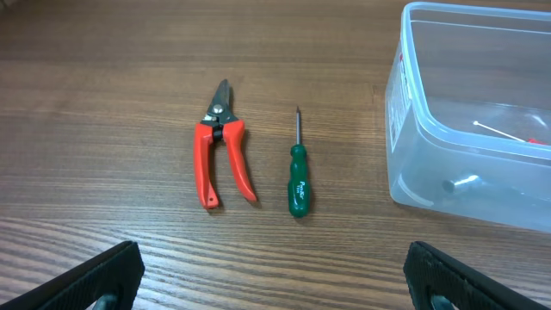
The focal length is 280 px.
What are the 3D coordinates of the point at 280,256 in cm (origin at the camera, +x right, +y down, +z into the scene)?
(0.3, 7.7, 21.5)

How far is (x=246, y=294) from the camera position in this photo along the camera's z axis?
19.7 cm

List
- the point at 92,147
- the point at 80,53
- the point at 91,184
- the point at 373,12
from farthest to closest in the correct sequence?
the point at 373,12 → the point at 80,53 → the point at 92,147 → the point at 91,184

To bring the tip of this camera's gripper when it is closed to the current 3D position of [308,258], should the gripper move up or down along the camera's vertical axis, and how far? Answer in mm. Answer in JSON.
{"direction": "down", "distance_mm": 45}

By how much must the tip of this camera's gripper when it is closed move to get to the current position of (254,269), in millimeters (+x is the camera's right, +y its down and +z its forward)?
(-15, 51, 113)

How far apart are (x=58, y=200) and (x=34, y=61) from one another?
26.9cm

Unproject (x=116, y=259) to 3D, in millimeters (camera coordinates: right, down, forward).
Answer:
(-47, 30, 81)

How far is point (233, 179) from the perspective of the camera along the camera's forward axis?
0.851ft

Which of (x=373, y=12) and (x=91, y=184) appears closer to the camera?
(x=91, y=184)

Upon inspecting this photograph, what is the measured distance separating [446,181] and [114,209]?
0.27m

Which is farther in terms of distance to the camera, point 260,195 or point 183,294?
point 260,195

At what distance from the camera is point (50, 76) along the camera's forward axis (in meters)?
0.37

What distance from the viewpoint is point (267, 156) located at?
10.90 inches

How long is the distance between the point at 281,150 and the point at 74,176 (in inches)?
7.85

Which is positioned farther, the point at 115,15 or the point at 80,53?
the point at 115,15

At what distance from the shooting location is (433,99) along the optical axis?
328 millimetres

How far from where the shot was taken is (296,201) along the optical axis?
22.6cm

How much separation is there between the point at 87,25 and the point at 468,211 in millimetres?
589

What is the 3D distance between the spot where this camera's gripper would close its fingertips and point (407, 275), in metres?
0.05

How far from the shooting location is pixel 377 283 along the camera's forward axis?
201 millimetres

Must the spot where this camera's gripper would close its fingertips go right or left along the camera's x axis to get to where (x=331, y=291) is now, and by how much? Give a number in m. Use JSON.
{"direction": "right", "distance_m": 0.040}

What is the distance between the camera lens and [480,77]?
30.2 cm

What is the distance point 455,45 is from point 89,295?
1.131ft

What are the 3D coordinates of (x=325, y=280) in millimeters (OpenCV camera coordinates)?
(36, 91, 203)

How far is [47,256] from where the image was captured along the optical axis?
215 millimetres

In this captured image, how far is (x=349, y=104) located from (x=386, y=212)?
140mm

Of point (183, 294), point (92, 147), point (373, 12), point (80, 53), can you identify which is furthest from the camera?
point (373, 12)
